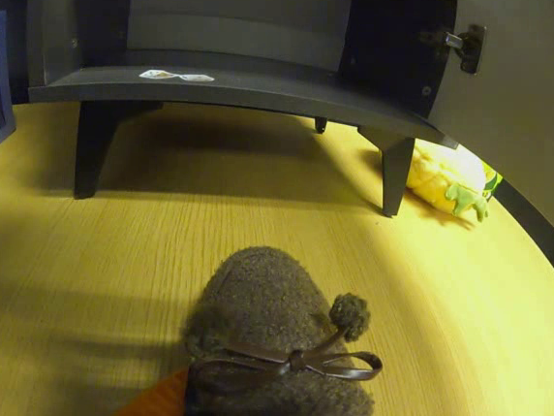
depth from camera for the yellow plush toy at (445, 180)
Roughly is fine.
38cm from the camera.
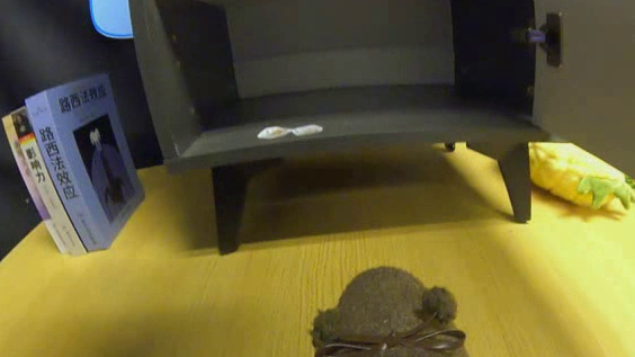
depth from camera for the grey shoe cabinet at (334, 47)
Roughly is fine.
54cm from the camera.
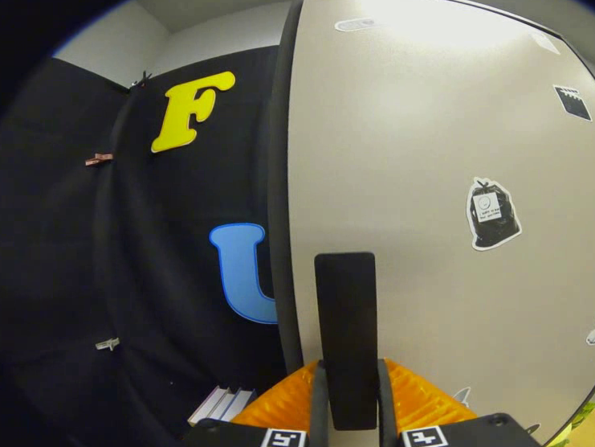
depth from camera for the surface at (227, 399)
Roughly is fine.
35cm from the camera.
